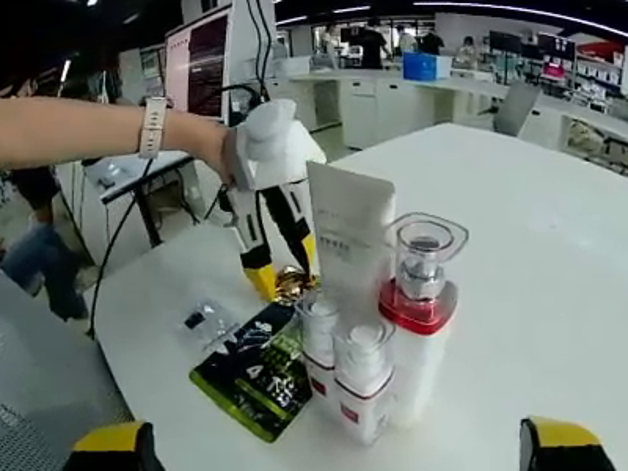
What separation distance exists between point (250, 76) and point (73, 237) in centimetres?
296.6

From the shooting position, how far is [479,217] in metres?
0.476

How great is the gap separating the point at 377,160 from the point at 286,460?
2.105ft

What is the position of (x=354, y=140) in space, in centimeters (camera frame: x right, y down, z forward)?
(37.7, -93.4, 312.9)

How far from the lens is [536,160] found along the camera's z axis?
27.95 inches

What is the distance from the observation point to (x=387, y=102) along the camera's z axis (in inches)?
103.00

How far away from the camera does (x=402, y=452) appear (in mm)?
197

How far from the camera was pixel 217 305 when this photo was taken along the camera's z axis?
0.365 meters

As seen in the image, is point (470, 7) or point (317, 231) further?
point (470, 7)

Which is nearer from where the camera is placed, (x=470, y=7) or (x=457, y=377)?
(x=457, y=377)

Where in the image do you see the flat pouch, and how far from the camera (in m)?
[250,369], 0.279 m

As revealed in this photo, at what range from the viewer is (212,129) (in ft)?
0.978

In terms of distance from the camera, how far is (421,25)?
465.9 centimetres

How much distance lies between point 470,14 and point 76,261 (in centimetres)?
597.0

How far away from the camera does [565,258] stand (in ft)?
1.204

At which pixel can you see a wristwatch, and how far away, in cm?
[153, 127], 26.8 cm

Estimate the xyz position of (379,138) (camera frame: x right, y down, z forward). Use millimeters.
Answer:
(573, -885, 2875)

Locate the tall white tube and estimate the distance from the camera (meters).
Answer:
[354,231], 0.174 meters

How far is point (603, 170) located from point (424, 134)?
1.874 ft

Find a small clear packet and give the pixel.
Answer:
(206,324)

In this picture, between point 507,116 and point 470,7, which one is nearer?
point 507,116

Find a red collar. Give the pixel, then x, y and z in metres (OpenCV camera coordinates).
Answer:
[419,310], at (0.053, 0.037, 0.157)
